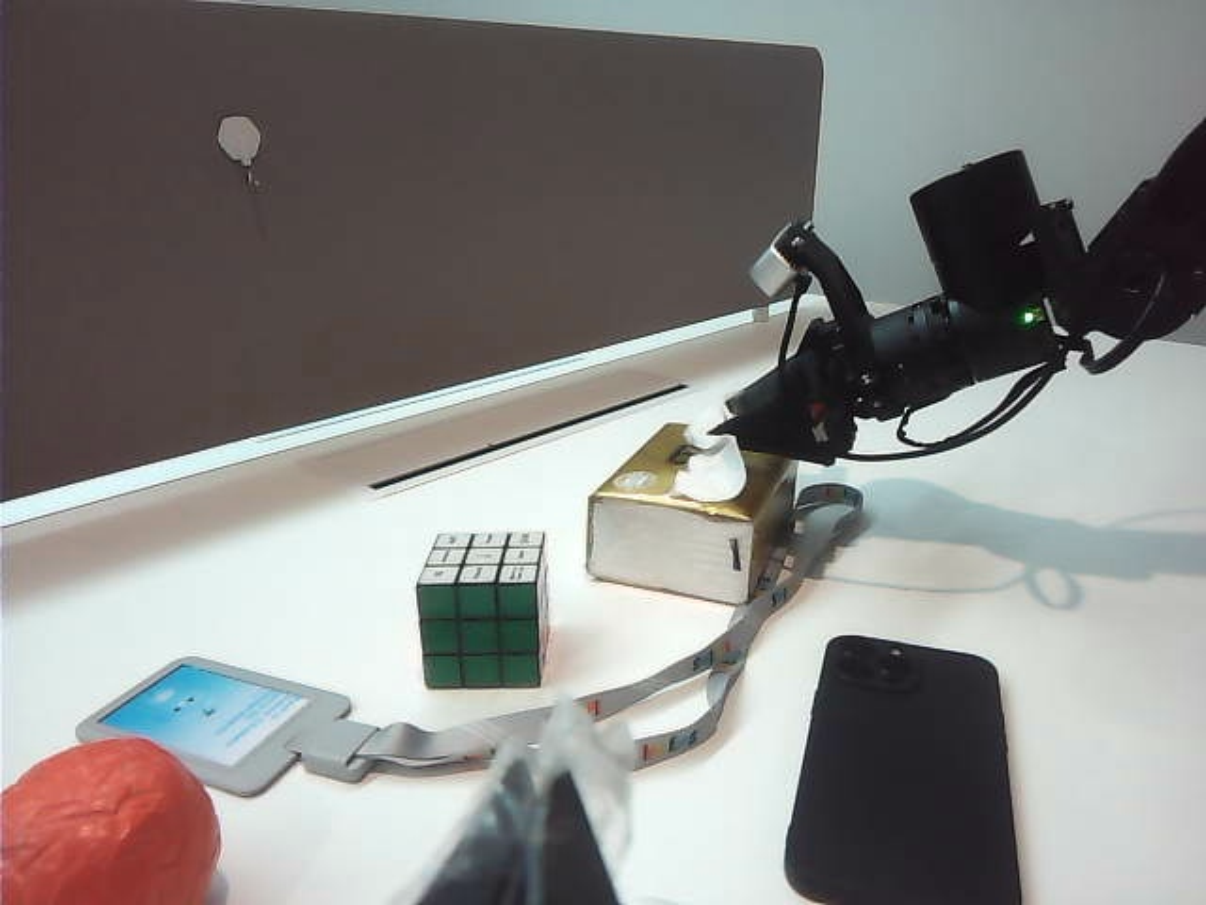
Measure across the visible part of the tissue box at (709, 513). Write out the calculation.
True span: about 12.2 cm
Endpoints: (594, 492), (784, 528)
Span in the image = sqrt((784 - 594)^2 + (528 - 492)^2) = 193 px
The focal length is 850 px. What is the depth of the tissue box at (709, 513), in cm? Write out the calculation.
Depth = focal length * true span / span in the image = 850 * 12.2 / 193 = 53.7 cm
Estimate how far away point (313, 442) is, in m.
0.75
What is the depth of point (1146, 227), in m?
0.40
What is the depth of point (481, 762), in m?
0.37
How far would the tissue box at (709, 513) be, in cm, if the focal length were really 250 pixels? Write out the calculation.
Depth = focal length * true span / span in the image = 250 * 12.2 / 193 = 15.8 cm
